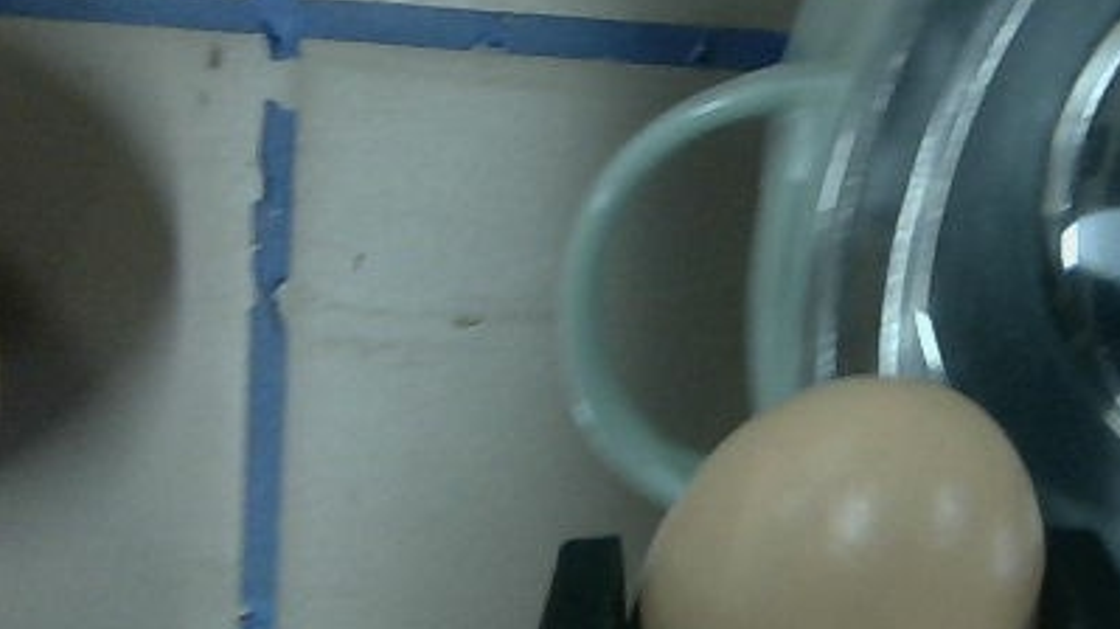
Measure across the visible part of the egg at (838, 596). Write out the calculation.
Actual span ≈ 4.2 cm
Edges: (638, 596), (1037, 596)
Apparent span = 1037 - 638 = 399 px
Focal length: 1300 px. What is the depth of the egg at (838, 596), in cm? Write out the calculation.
Depth = focal length × actual span / apparent span = 1300 × 4.2 / 399 = 13.7 cm
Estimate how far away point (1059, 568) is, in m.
0.145
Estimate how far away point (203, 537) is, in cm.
33.1
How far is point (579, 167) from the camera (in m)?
0.314
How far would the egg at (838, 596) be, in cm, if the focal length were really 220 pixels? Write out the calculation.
Depth = focal length × actual span / apparent span = 220 × 4.2 / 399 = 2.3 cm
